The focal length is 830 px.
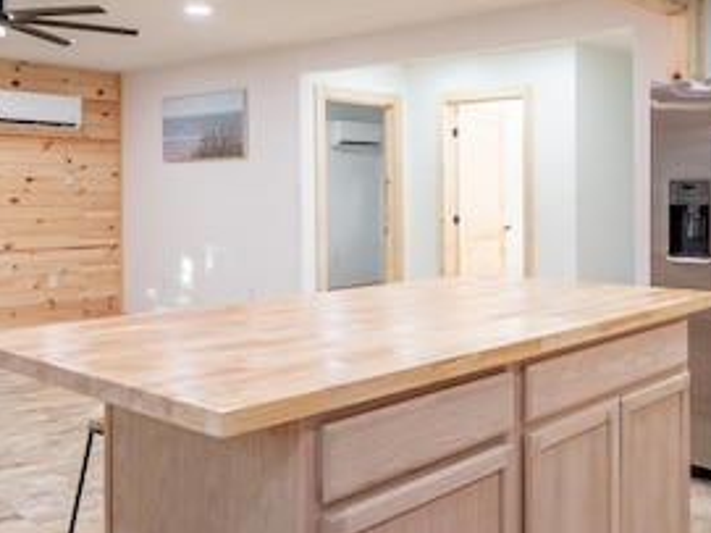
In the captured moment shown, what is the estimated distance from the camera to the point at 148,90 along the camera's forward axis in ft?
26.3

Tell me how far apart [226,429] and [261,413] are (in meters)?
0.06

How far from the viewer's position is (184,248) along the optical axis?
25.5ft

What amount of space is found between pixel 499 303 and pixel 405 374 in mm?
954

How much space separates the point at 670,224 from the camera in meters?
3.61

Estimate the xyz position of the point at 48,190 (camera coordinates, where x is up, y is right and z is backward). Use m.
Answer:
(0.72, -2.75, -7.96)

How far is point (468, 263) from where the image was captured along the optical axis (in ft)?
23.9

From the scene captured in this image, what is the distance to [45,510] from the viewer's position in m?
3.59

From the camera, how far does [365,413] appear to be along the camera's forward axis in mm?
1543

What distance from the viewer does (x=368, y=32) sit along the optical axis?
5941 millimetres

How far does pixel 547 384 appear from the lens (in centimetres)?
195

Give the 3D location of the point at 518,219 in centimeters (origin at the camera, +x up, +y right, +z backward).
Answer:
(42, 145, -720)

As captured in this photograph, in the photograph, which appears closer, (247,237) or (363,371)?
(363,371)

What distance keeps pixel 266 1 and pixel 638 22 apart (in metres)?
2.22

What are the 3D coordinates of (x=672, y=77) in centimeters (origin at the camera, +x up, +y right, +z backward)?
(98, 165, -410)

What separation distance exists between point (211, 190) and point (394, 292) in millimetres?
4978

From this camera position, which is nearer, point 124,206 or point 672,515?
point 672,515

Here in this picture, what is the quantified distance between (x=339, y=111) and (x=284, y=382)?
618 centimetres

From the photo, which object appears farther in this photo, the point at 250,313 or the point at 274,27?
the point at 274,27

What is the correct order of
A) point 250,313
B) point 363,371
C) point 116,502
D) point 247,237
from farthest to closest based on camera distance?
point 247,237 → point 250,313 → point 116,502 → point 363,371

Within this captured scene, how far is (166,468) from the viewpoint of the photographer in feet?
5.68

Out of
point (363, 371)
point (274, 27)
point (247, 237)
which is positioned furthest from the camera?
point (247, 237)

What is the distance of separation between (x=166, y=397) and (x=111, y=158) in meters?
7.34
